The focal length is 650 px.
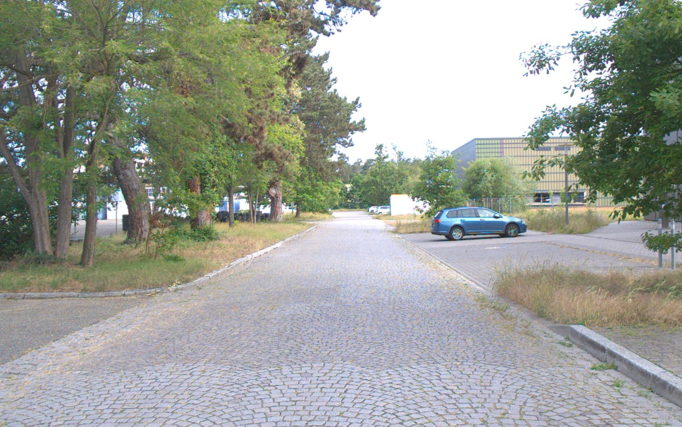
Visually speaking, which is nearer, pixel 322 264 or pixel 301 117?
pixel 322 264

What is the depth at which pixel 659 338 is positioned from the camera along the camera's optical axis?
6.88 meters

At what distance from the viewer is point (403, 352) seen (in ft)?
22.9

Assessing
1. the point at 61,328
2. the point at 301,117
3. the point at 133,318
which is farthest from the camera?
the point at 301,117

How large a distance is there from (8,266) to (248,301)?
699cm

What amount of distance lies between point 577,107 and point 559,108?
0.63 meters

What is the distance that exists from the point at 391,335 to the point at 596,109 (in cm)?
489

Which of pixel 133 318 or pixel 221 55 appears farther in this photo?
pixel 221 55

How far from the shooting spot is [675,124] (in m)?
8.57

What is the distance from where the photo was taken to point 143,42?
11.3 meters

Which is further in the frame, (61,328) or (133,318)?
(133,318)

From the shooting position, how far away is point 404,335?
800cm

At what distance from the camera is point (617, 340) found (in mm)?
6944

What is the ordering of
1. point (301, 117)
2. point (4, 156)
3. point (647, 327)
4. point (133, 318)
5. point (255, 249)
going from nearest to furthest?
point (647, 327) < point (133, 318) < point (4, 156) < point (255, 249) < point (301, 117)

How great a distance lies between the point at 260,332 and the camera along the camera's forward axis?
27.5ft

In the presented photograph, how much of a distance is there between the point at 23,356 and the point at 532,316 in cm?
676

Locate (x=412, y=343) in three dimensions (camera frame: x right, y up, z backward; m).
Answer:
(0.82, -1.41, -7.43)

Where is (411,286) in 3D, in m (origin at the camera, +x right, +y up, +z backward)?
(1.41, -1.41, -13.11)

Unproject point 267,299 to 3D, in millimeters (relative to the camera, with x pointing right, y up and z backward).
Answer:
(-1289, -1443, -11555)

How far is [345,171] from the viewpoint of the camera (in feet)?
194

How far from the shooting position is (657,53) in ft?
29.3

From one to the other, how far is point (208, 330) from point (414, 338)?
278 cm

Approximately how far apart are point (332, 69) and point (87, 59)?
152 feet
